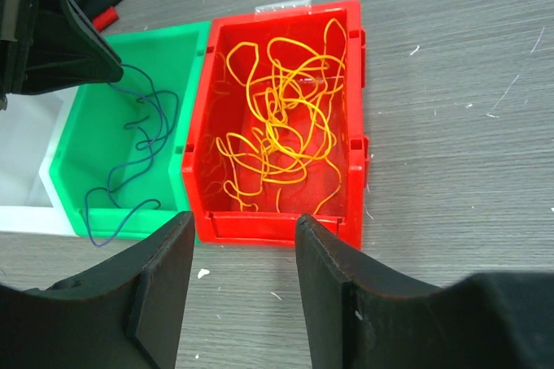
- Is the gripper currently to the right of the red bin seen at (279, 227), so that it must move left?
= nope
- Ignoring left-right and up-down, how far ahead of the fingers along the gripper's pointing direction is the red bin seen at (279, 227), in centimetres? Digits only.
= 5.0
